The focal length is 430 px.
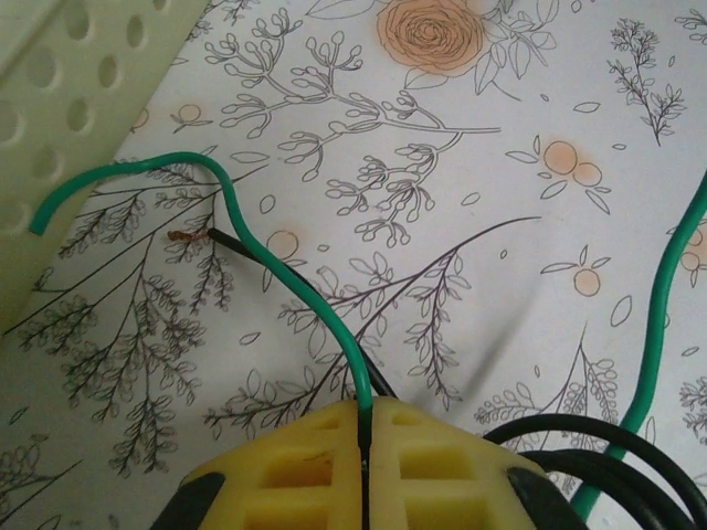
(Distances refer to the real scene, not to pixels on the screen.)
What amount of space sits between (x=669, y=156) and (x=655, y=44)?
49 mm

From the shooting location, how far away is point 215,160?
0.131 metres

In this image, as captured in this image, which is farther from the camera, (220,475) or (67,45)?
(67,45)

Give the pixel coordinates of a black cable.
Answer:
(227, 239)

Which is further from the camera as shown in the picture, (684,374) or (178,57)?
(178,57)

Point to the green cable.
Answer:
[282, 260]

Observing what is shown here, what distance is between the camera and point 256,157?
132mm

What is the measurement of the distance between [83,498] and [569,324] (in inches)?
5.18

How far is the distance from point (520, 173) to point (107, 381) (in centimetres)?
13.2

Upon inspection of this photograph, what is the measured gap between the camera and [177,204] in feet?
0.412

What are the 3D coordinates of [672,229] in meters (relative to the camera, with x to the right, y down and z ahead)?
(0.098, -0.011, 0.133)

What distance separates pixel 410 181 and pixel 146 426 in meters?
0.099

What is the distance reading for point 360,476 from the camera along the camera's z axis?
0.210ft

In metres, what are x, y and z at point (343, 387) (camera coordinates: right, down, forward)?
(-0.004, 0.031, 0.112)

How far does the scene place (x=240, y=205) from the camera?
12.7 cm

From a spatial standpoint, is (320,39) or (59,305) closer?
(59,305)

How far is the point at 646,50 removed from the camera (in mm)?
157

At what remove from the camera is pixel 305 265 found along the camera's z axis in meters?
0.122

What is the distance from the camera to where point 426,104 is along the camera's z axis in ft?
0.469
